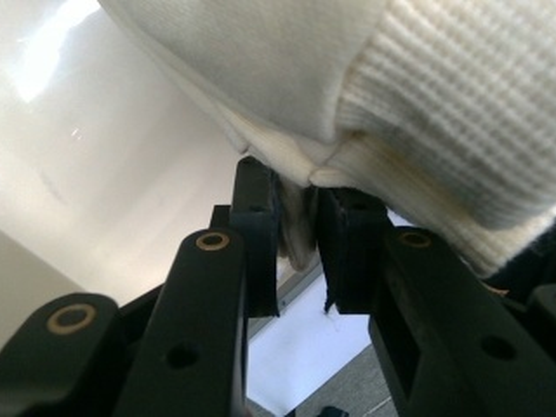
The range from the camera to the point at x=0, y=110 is 215 millimeters.
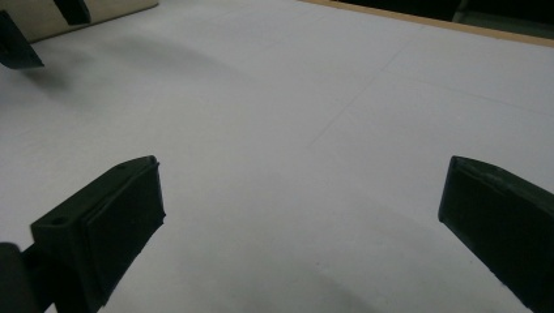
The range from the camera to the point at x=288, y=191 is 164 millimeters.
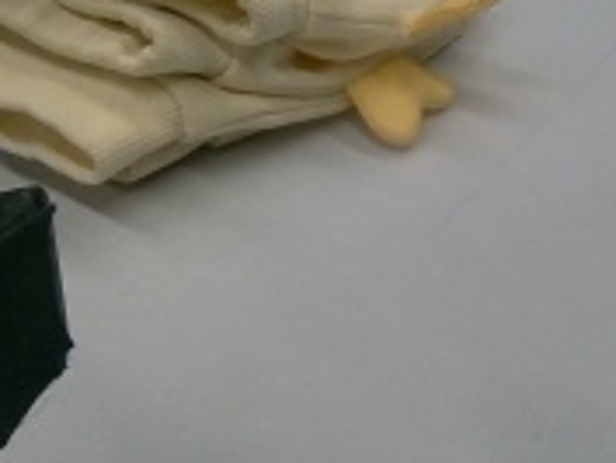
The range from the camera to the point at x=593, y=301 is 198 millimeters.
